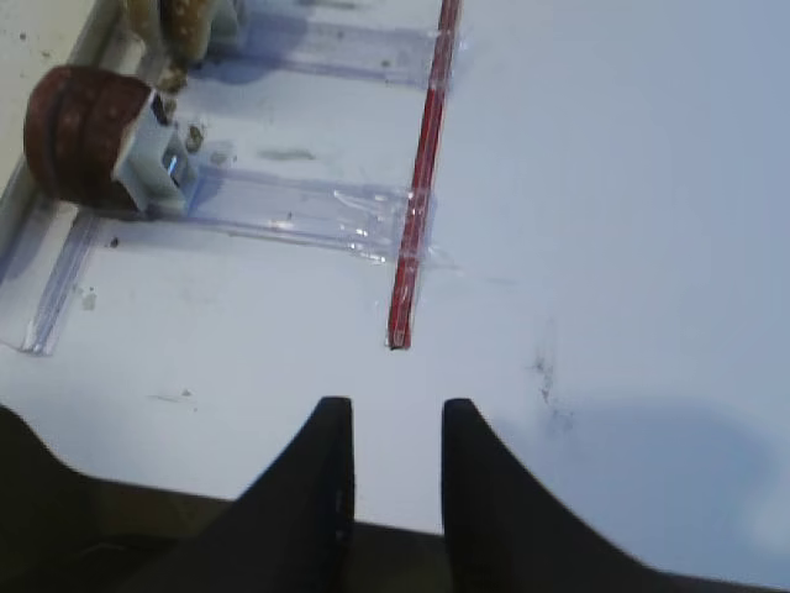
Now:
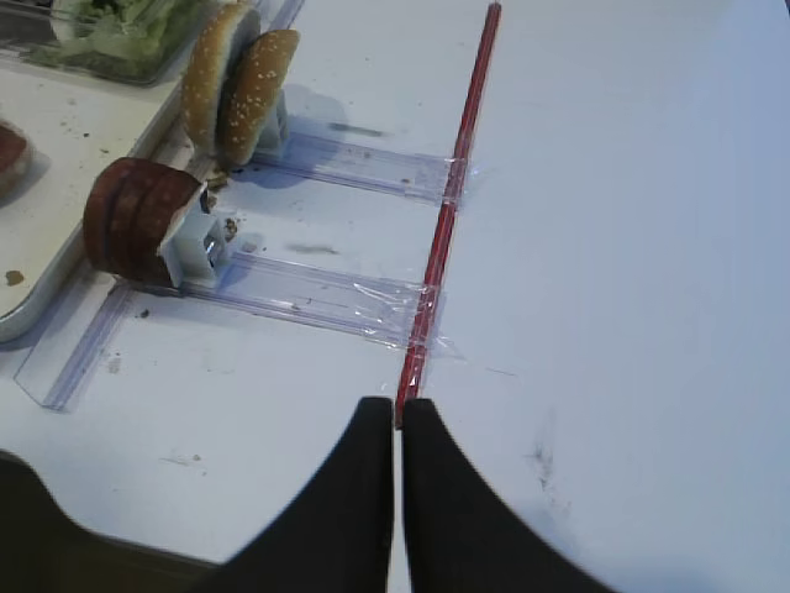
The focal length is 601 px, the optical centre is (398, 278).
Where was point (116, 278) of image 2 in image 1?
[77, 206]
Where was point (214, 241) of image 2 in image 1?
[175, 156]
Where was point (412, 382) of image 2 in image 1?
[405, 298]
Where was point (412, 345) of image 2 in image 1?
[403, 258]
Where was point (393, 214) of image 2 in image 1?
[374, 106]
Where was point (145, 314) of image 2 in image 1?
[114, 243]
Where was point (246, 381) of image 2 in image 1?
[229, 309]
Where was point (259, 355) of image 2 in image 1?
[241, 279]
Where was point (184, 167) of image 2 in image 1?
[135, 67]
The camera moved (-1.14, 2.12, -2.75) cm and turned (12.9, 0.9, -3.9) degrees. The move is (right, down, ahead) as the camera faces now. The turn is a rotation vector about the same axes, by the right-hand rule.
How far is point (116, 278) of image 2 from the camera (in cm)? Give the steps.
Match in image 1: (77, 206)
Lens distortion: small
Corrected for the turn = (77, 206) rotated by (-12.9, -0.9, 3.9) degrees = (68, 320)
Parallax in x = 68 - 116 = -48 px
Pixels from centre = 68 - 398 = -330 px
Depth = (focal length × move right - pixels from centre × move ahead) / parallax = (601 × (-1.14) - (-330) × (-2.75)) / (-48) = (-685.14 - 907.5) / (-48) = -1592.64 / (-48) = 33.2 cm
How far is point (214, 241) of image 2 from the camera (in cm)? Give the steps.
Match in image 1: (175, 156)
Lens distortion: small
Corrected for the turn = (175, 156) rotated by (-12.9, -0.9, 3.9) degrees = (173, 278)
Parallax in x = 173 - 214 = -41 px
Pixels from centre = 173 - 398 = -225 px
Depth = (focal length × move right - pixels from centre × move ahead) / parallax = (601 × (-1.14) - (-225) × (-2.75)) / (-41) = (-685.14 - 618.75) / (-41) = -1303.89 / (-41) = 31.8 cm
